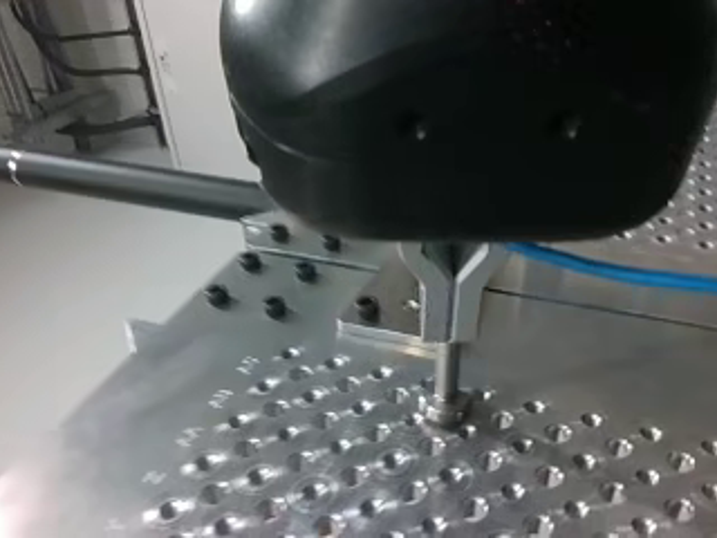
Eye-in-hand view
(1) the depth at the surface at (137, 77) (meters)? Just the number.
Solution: 2.039
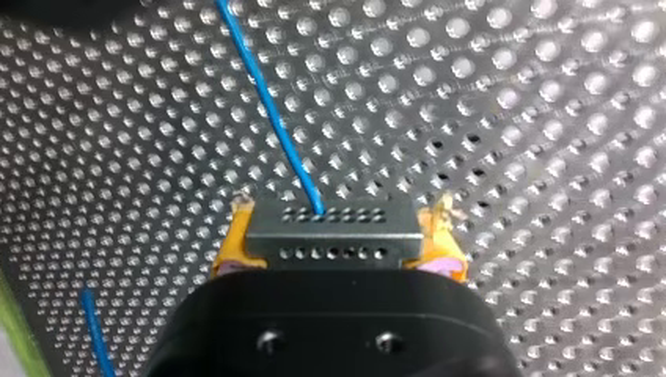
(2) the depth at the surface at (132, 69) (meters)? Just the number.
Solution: 0.318
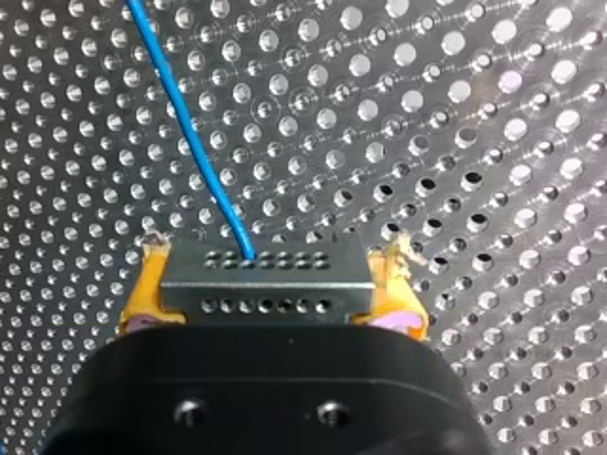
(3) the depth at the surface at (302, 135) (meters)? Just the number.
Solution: 0.280
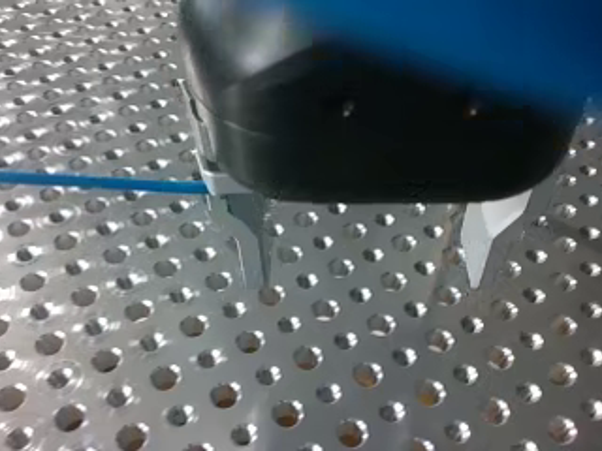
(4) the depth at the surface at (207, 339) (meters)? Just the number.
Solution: 0.189
